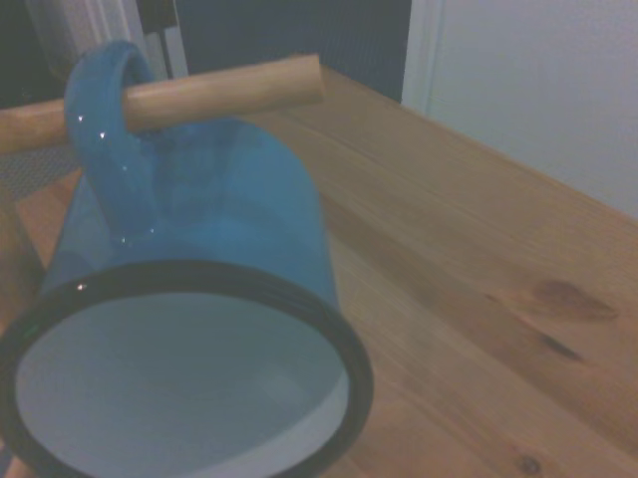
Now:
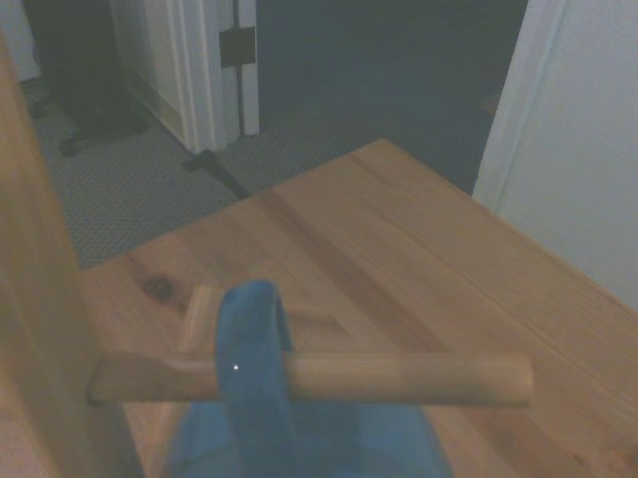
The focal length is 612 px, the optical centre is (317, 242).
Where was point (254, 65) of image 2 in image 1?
[177, 28]
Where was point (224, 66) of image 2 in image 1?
[146, 31]
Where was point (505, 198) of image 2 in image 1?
[430, 116]
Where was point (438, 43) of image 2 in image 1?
out of view
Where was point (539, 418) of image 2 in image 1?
[454, 270]
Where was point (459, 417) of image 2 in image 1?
[381, 279]
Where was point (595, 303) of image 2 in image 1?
[500, 170]
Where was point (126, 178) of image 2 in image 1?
[61, 159]
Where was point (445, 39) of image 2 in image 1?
out of view
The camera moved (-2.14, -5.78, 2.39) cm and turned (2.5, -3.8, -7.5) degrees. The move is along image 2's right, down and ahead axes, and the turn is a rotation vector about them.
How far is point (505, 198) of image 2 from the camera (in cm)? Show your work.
In image 1: (430, 116)
Lens distortion: small
Without the rotation = (430, 116) rotated by (-2.5, 3.8, 7.5) degrees = (485, 160)
Shift in y = 160 - 198 = -38 px
Pixels from centre = 160 - 242 = -82 px
Depth = (focal length * move down - pixels from centre * move ahead) / shift = (612 * (-5.78) - (-82) * 2.39) / (-38) = (-3537.36 - (-195.98)) / (-38) = -3341.38 / (-38) = 87.9 cm
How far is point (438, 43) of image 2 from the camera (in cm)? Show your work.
In image 1: out of view, so can't triangulate
Estimated depth ~ 239.2 cm
